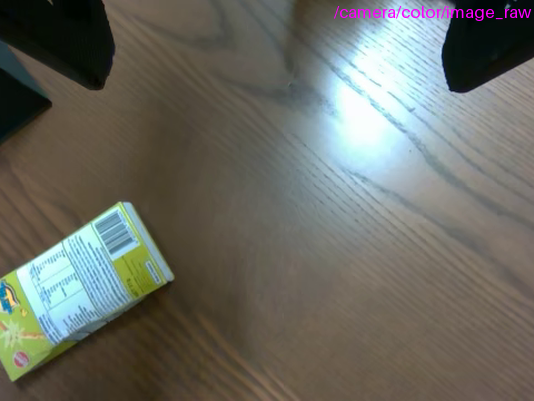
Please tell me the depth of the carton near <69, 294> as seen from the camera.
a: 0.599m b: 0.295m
b
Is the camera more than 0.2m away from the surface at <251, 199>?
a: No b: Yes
b
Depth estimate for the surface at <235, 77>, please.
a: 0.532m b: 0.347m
b
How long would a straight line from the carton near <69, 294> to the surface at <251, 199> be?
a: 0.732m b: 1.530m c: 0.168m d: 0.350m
c
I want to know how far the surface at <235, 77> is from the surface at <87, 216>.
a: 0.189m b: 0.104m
a
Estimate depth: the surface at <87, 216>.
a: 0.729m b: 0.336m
b
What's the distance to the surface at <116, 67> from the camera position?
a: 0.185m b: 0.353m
b
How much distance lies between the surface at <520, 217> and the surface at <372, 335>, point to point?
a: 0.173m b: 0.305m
a
